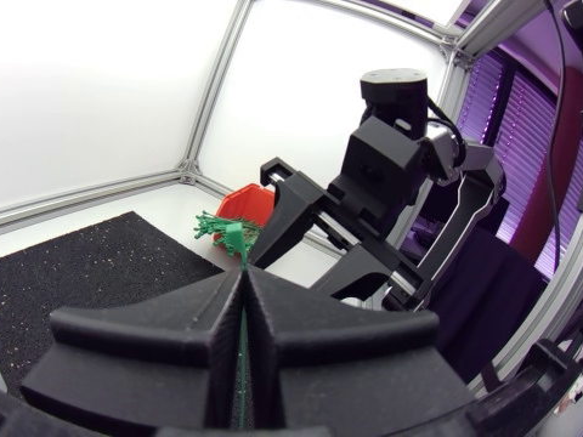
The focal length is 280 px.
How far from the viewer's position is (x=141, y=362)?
3.5 cm

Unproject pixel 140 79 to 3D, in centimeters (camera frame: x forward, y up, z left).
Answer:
(54.7, 34.8, 36.7)

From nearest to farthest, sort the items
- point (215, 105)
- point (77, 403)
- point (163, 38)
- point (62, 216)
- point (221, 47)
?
point (77, 403) < point (62, 216) < point (163, 38) < point (221, 47) < point (215, 105)

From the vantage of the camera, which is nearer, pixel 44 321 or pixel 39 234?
pixel 44 321

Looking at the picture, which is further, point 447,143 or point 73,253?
point 73,253

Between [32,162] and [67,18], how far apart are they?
0.30 m

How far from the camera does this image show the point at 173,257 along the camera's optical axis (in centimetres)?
51.8

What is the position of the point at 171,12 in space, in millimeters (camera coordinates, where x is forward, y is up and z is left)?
(504, 523, 281)

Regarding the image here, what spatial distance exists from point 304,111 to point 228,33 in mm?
374

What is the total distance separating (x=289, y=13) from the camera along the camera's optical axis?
2.378 feet

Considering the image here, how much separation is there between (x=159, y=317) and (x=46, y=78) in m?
0.56

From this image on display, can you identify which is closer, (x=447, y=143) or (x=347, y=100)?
(x=447, y=143)

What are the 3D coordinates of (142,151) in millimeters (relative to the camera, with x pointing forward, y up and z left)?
(693, 193, 425)

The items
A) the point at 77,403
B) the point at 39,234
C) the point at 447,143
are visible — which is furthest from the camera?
the point at 39,234

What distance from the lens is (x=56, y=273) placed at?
1.052ft

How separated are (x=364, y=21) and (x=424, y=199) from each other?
580mm

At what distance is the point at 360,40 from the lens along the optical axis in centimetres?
71.0

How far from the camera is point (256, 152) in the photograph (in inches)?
34.98

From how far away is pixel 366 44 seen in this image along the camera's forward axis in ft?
2.33

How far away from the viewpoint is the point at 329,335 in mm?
40

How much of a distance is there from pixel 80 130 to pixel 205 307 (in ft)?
2.07

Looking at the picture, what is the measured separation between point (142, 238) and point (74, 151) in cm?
26.3

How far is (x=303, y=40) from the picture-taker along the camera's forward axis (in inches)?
29.40
